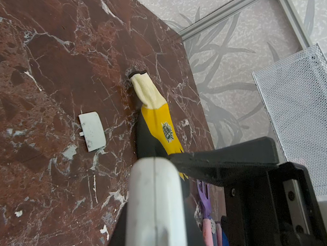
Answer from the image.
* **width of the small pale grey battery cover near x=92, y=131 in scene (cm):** 3.4
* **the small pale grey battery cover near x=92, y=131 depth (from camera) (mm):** 299
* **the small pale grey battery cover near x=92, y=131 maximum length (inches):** 2.0
